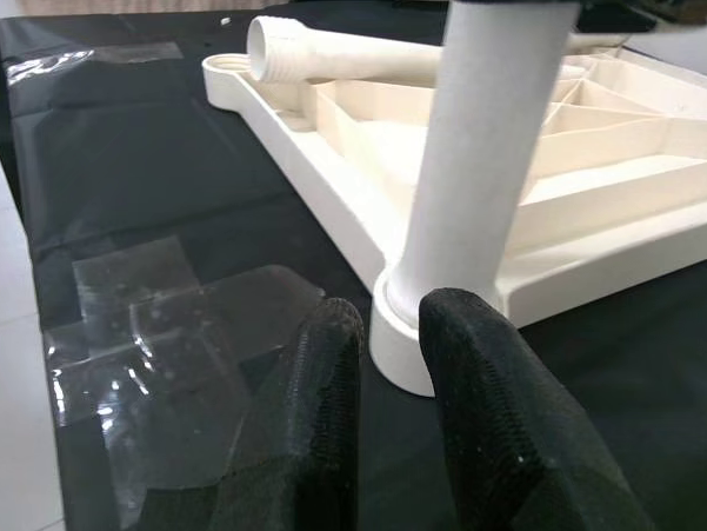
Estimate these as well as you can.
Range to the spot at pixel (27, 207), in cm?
27.4cm.
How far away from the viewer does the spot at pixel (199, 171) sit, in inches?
12.7in.
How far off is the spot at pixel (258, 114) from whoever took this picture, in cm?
33.6cm.
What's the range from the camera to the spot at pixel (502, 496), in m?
0.062m.
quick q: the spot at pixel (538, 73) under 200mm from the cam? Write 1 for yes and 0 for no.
1
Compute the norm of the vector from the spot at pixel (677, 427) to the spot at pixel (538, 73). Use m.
0.160m.
